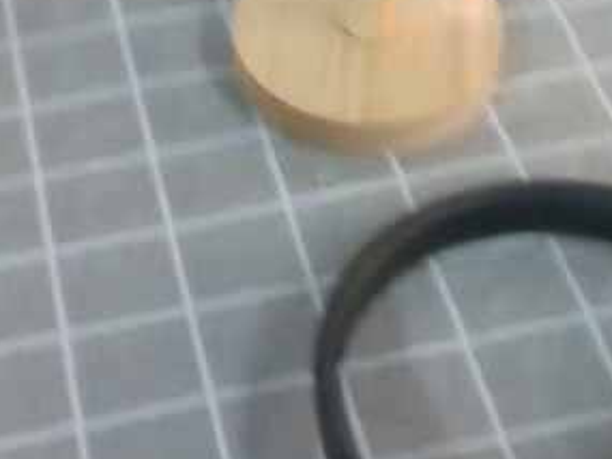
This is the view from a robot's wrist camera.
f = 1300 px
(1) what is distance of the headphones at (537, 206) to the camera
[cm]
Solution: The depth is 51.4cm.
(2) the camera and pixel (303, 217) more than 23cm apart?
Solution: Yes.
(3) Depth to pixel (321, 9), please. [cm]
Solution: Approximately 56.5cm.
